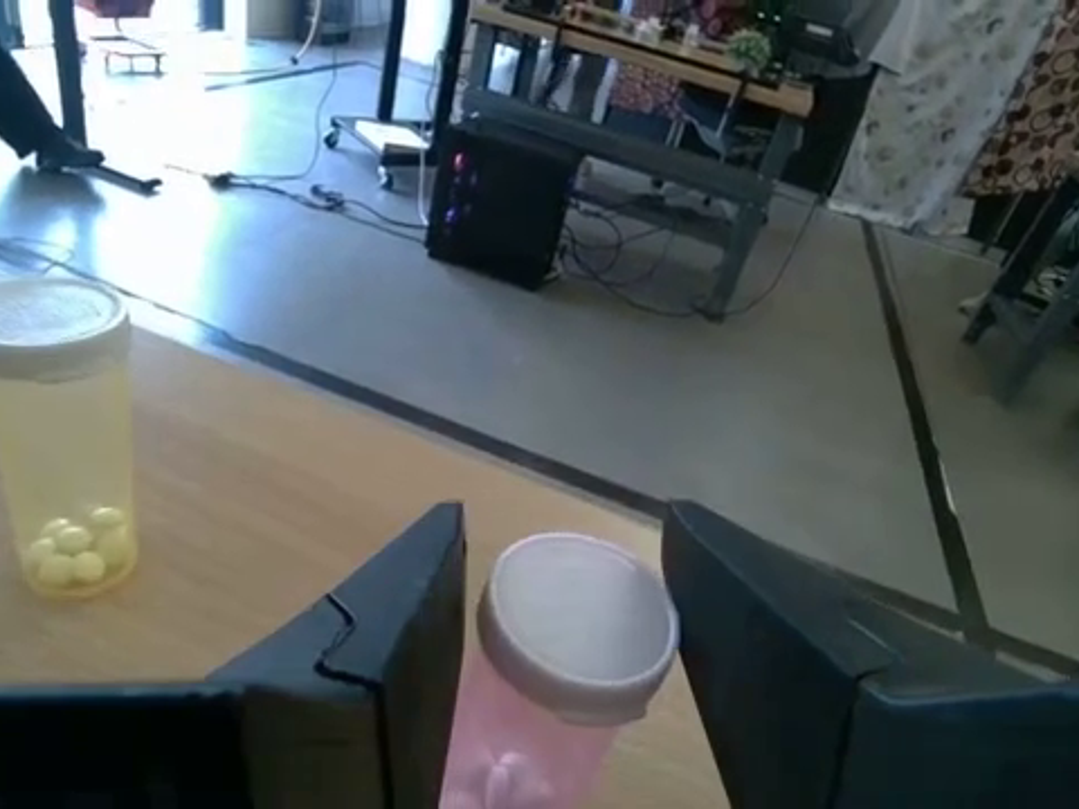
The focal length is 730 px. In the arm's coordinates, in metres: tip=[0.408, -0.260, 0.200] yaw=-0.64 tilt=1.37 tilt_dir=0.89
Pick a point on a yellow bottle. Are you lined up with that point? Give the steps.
Yellow bottle: at (48, 434)
Going straight down, the gripper lands at: (508, 751)
Gap right in the picture ~ -0.092 m
Gap up in the picture ~ 0.024 m
Picture right, in the arm's axes = (cos(yaw), sin(yaw)) = (cos(-0.64), sin(-0.64)) = (0.802, -0.597)
Picture up, in the arm's axes = (-sin(yaw), cos(yaw)) = (0.597, 0.802)
Move = gap right * picture right + gap up * picture up = -0.092 * (0.802, -0.597) + 0.024 * (0.597, 0.802) = (-0.059, 0.074) m
Target = tip + move = (0.408, -0.260) + (-0.059, 0.074) = (0.349, -0.186) m
Distance to move = sqrt((-0.059)**2 + 0.074**2) = 0.095 m
Lined up (within 0.02 m)? 0.095 >= 0.02, so no
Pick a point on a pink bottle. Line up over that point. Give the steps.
Pink bottle: at (547, 661)
Going straight down, the gripper lands at: (508, 751)
Gap right in the picture ~ -0.006 m, after correcting for the viewing angle (in raw pixels, the point is right of the landing spot)
Gap up in the picture ~ -0.024 m, after correcting for the viewing angle (in raw pixels, the point is above the landing spot)
Picture right, in the arm's axes = (cos(yaw), sin(yaw)) = (cos(-0.64), sin(-0.64)) = (0.802, -0.597)
Picture up, in the arm's axes = (-sin(yaw), cos(yaw)) = (0.597, 0.802)
Move = gap right * picture right + gap up * picture up = -0.006 * (0.802, -0.597) + (-0.024) * (0.597, 0.802) = (-0.019, -0.016) m
Target = tip + move = (0.408, -0.260) + (-0.019, -0.016) = (0.389, -0.276) m
Distance to move = sqrt((-0.019)**2 + (-0.016)**2) = 0.025 m
Lined up to begin with (within 0.02 m)? 0.025 >= 0.02, so no
